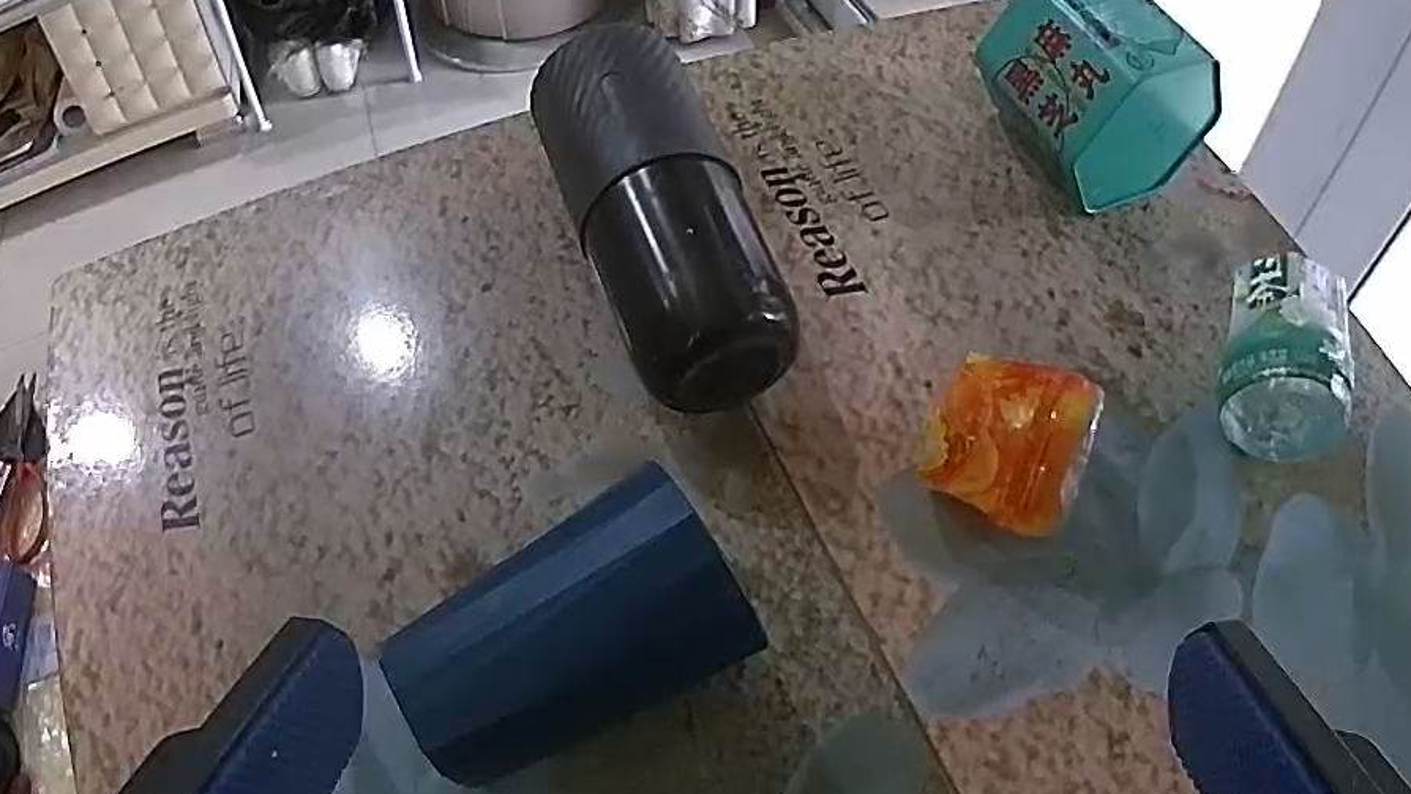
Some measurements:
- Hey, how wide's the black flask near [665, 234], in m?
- 0.073m.
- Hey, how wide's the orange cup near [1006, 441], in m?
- 0.058m.
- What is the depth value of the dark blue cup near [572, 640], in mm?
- 286mm.
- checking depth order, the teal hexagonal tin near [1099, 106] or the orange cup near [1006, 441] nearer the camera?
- The orange cup.
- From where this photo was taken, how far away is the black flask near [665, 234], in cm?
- 38.0cm.
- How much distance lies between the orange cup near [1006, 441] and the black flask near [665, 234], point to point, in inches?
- 6.1in.
